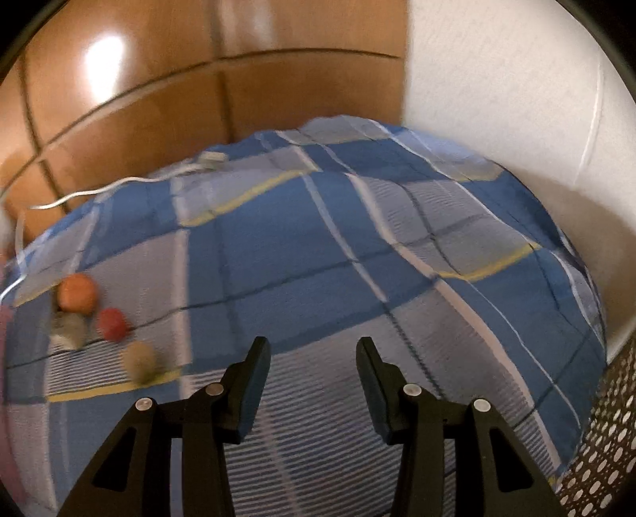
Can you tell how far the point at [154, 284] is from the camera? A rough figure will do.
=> 17 cm.
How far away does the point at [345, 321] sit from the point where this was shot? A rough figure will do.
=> 15 cm.
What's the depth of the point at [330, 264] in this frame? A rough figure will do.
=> 18 cm.
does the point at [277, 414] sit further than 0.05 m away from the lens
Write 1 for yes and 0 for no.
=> 1
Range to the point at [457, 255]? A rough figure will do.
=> 18 cm.
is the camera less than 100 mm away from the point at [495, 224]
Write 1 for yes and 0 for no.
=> 0
